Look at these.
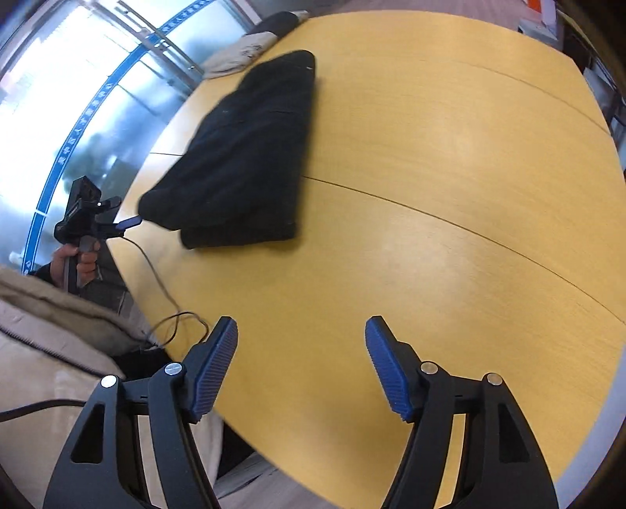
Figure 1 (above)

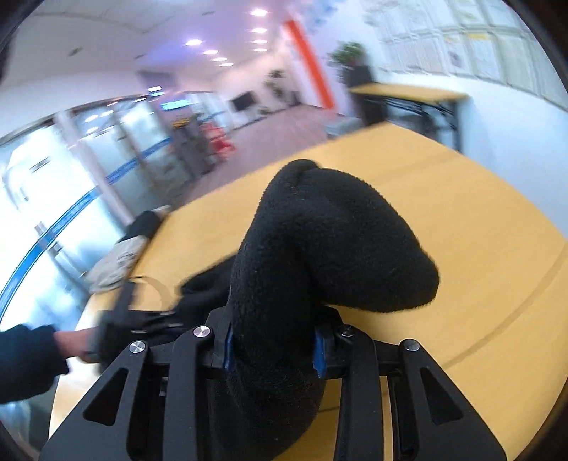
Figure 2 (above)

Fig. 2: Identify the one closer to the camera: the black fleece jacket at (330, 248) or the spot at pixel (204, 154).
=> Going with the black fleece jacket at (330, 248).
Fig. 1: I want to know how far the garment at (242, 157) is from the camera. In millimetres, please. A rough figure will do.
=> Somewhere near 355 millimetres.
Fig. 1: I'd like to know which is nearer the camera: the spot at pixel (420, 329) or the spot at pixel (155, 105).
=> Should be the spot at pixel (420, 329).
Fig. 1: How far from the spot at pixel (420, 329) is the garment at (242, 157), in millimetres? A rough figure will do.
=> It's about 351 millimetres.
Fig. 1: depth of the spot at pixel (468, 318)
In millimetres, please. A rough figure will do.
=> Around 211 millimetres.
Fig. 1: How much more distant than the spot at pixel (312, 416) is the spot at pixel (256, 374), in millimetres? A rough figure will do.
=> Roughly 51 millimetres.
